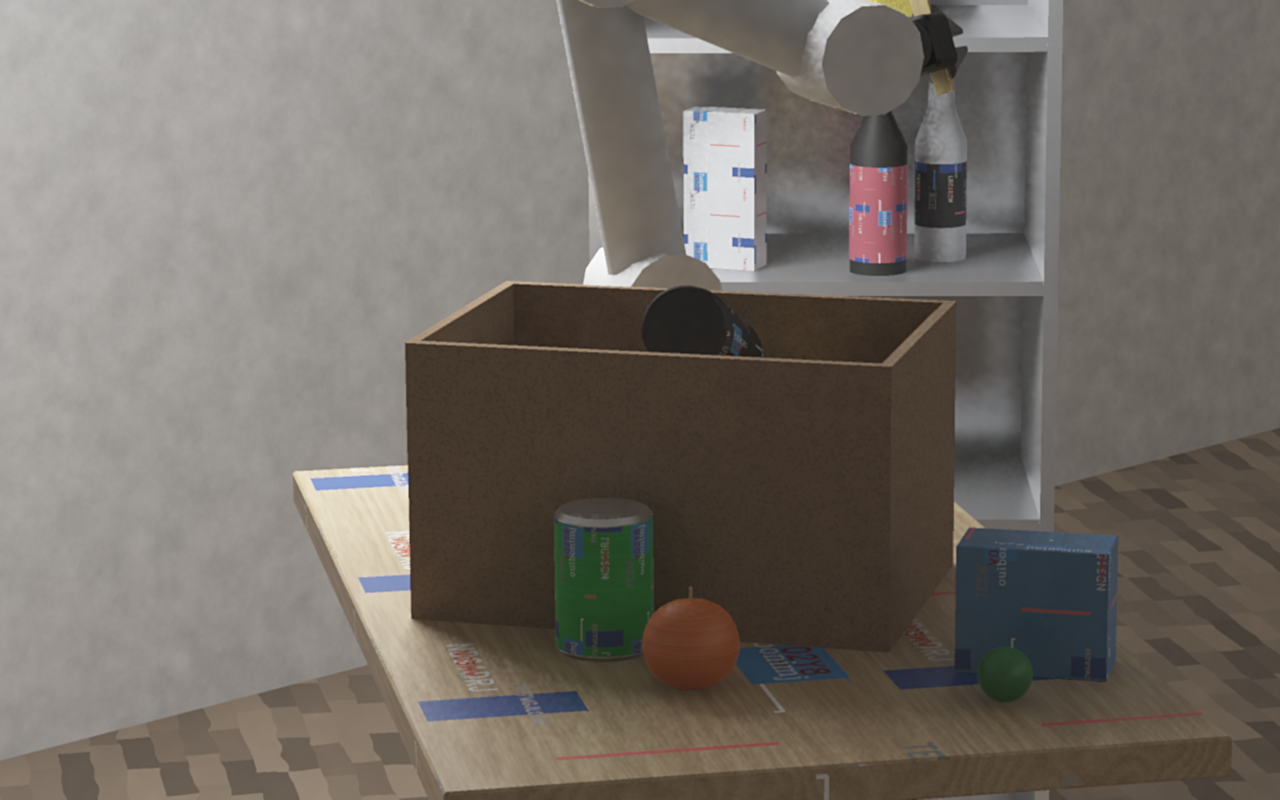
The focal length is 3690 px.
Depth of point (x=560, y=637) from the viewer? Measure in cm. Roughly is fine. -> Point (x=560, y=637) sits 277cm from the camera.
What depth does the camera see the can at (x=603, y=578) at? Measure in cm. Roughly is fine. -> The range from the camera to the can at (x=603, y=578) is 274cm.
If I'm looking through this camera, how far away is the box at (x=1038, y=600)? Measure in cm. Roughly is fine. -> The distance between the lens and the box at (x=1038, y=600) is 269cm.
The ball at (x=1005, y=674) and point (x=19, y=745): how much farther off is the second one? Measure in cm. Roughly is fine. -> Behind the ball at (x=1005, y=674), at a greater camera distance, sits point (x=19, y=745), by 260cm.
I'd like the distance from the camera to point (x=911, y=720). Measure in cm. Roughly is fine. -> Seen from the camera, point (x=911, y=720) lies at a depth of 261cm.
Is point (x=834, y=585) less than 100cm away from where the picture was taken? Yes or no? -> No
